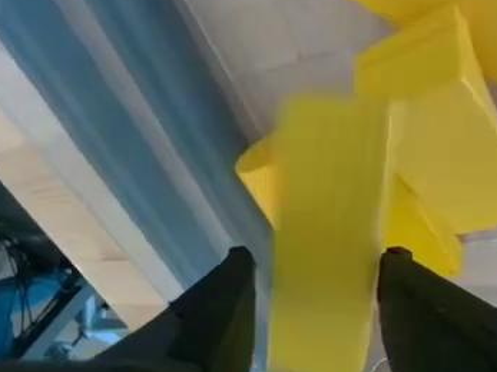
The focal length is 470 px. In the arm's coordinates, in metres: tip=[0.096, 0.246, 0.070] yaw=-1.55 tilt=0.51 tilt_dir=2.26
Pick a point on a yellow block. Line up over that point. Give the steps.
Yellow block: at (325, 249)
Where the gripper would land: (313, 275)
Offset right in the picture ≈ 0.002 m
Offset up in the picture ≈ 0.010 m
Picture right, in the arm's axes = (cos(yaw), sin(yaw)) = (cos(-1.55), sin(-1.55)) = (0.021, -1.000)
Picture up, in the arm's axes = (-sin(yaw), cos(yaw)) = (1.000, 0.021)
Move = offset right × picture right + offset up × picture up = 0.002 × (0.021, -1.000) + 0.010 × (1.000, 0.021) = (0.010, -0.002) m
Target = tip + move = (0.096, 0.246) + (0.010, -0.002) = (0.106, 0.244) m
Distance to move = √(0.010² + (-0.002)²) = 0.010 m
Lined up before the move (within 0.02 m)? 0.010 < 0.02, so yes
